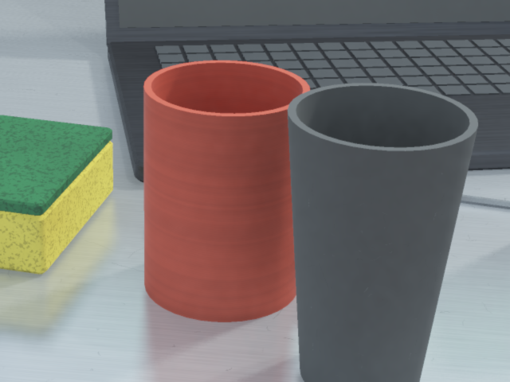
estimated depth of the spot at pixel <77, 368> - 46.5 cm.
camera depth of the spot at pixel <229, 310> - 49.9 cm.
3D dist the mug at <219, 189> to the cup at <373, 224> - 8.8 cm.
the cup at <373, 224> distance to camera - 40.8 cm.
measured depth of the mug at <219, 189> - 47.6 cm.
the spot at pixel <264, 85> distance from lens - 52.3 cm.
measured distance the spot at pixel <229, 310> to the spot at pixel <292, 319> - 2.8 cm.
